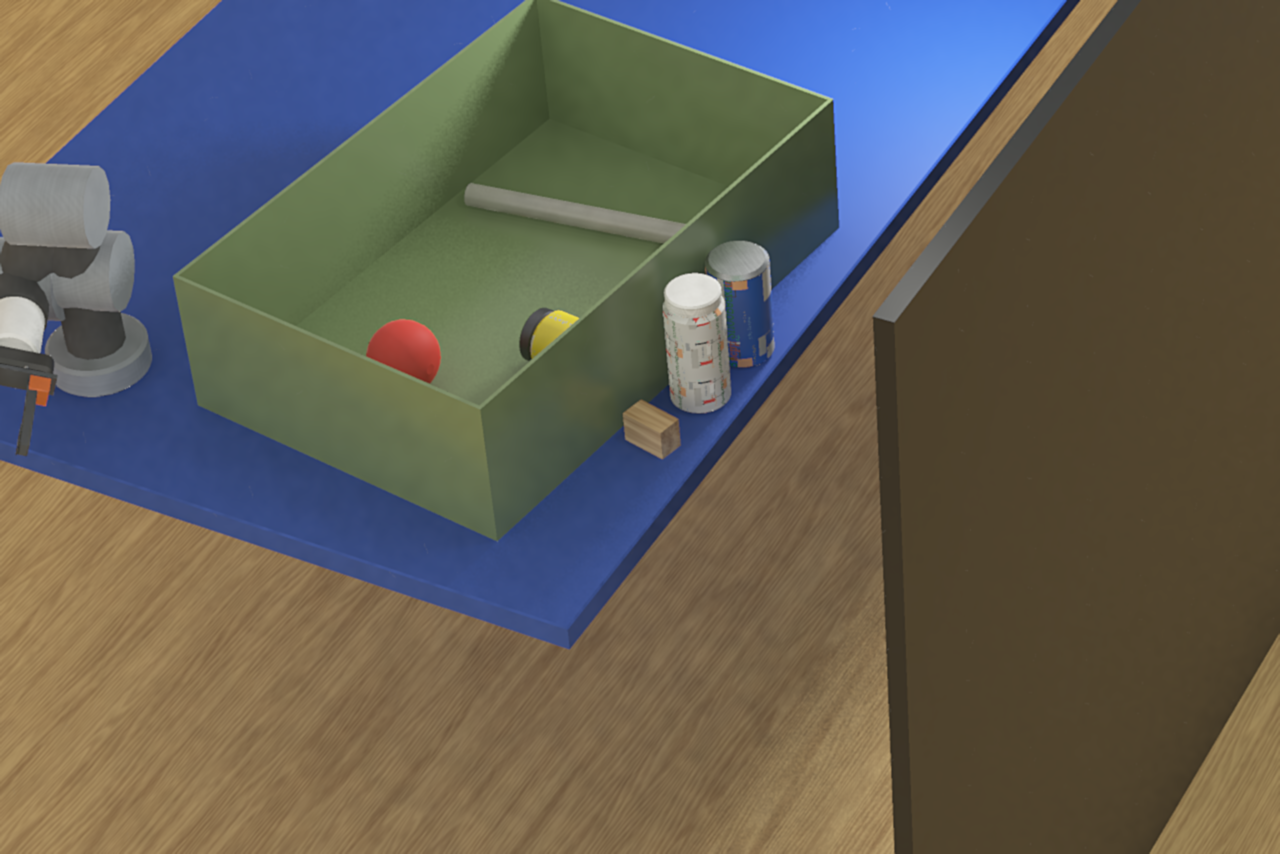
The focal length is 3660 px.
<question>depth of the can near 744,300
Report lengths in m.</question>
<answer>3.7 m</answer>
<question>What's the camera's distance to the jar near 696,343? Report lengths in m.</question>
<answer>3.7 m</answer>
<question>Pixel 352,290 or pixel 994,319, farther from camera?</question>
<answer>Pixel 352,290</answer>
<question>Work out how far pixel 661,115 is from the camera's viewpoint. Report lengths in m.</question>
<answer>4.0 m</answer>
